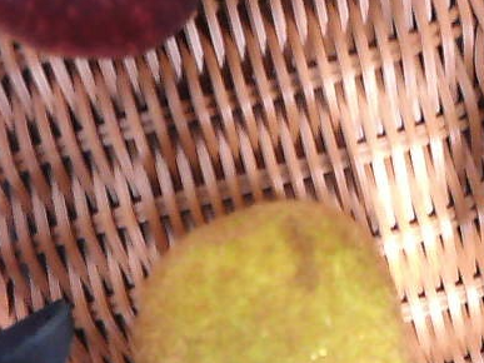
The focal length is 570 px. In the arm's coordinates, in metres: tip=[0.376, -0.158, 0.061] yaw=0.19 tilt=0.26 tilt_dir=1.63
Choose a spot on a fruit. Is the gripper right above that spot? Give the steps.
Fruit: pixel (275, 344)
Where the gripper would land: (289, 312)
Error right in the picture ≈ -0.003 m
Error up in the picture ≈ 0.001 m
Picture right, in the arm's axes = (cos(yaw), sin(yaw)) = (cos(0.19), sin(0.19)) = (0.982, 0.189)
Picture up, in the arm's axes = (-sin(yaw), cos(yaw)) = (-0.189, 0.982)
Move = error right × picture right + error up × picture up = -0.003 × (0.982, 0.189) + 0.001 × (-0.189, 0.982) = (-0.003, 0.000) m
Target = tip + move = (0.376, -0.158) + (-0.003, 0.000) = (0.373, -0.158) m
Distance to move = √((-0.003)² + 0.000²) = 0.003 m
Lined up (within 0.02 m)? 0.003 < 0.02, so yes
